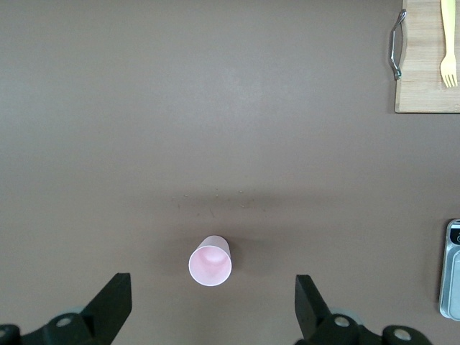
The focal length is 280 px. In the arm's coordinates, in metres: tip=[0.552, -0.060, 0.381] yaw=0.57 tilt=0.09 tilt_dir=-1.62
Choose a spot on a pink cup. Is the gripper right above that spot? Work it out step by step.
Pink cup: at (210, 262)
Where the gripper would land: (237, 174)
Offset right in the image ≈ -0.058 m
Offset up in the image ≈ -0.174 m
Image right, in the arm's axes = (cos(yaw), sin(yaw)) = (cos(0.57), sin(0.57)) = (0.842, 0.540)
Image up, in the arm's axes = (-sin(yaw), cos(yaw)) = (-0.540, 0.842)
Move = offset right · image right + offset up · image up = -0.058 · (0.842, 0.540) + (-0.174) · (-0.540, 0.842) = (0.045, -0.178) m
New position = tip + move = (0.552, -0.060) + (0.045, -0.178) = (0.597, -0.238) m
Distance to move = √(0.045² + (-0.178)²) = 0.184 m
Lined up (within 0.02 m)? 0.184 ≥ 0.02, so no
